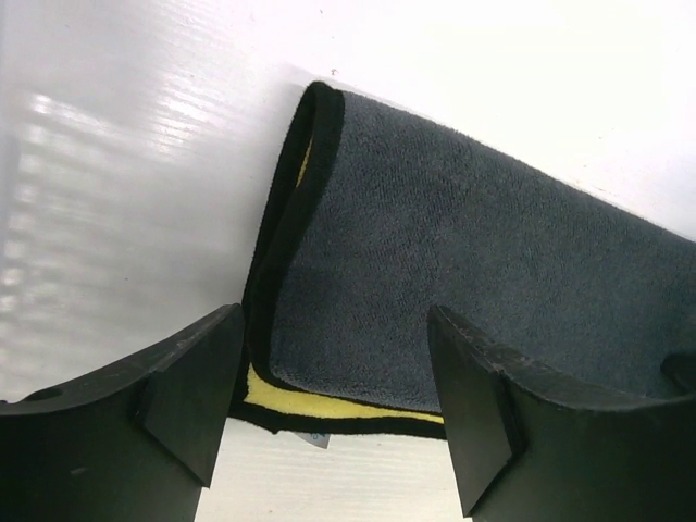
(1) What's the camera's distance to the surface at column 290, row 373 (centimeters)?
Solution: 17.2 cm.
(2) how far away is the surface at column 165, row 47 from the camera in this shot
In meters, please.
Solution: 0.153 m.
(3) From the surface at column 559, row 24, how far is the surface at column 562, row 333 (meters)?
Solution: 0.152 m.
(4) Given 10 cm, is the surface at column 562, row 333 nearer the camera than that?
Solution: Nope.
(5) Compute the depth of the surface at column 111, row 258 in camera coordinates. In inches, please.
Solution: 6.4 in.
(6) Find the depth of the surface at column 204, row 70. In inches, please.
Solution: 6.2 in.
